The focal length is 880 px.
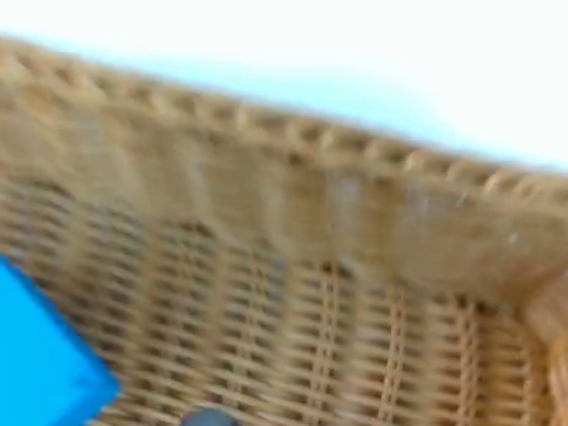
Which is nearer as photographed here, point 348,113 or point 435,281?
point 435,281

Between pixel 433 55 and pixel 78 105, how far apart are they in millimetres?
140

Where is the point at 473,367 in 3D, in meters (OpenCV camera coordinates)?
(0.062, 0.051, 0.296)

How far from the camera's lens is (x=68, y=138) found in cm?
27.7

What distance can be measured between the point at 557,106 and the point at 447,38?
0.152 ft

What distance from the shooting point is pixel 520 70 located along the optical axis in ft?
1.09

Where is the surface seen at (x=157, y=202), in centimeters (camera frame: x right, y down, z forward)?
(-4.3, -0.4, 29.4)

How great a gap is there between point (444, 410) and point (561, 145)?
10.5 centimetres

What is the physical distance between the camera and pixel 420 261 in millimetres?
291

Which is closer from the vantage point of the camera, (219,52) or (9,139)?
(9,139)

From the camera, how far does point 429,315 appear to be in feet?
0.98

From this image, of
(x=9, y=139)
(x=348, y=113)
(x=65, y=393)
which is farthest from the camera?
(x=348, y=113)

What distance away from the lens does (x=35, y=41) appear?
326 mm

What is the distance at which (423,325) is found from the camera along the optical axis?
29.9 centimetres

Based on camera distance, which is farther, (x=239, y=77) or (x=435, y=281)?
(x=239, y=77)

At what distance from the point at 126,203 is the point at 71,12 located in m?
0.08

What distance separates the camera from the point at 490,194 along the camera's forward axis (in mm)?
254

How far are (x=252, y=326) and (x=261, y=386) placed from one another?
2.0 centimetres

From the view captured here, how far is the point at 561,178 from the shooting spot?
25.5 cm

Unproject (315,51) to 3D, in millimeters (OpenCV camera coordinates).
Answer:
(11, -60, 331)

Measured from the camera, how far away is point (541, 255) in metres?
0.28

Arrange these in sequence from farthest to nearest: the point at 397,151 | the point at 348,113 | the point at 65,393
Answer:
the point at 348,113, the point at 397,151, the point at 65,393

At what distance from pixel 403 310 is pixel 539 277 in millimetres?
44
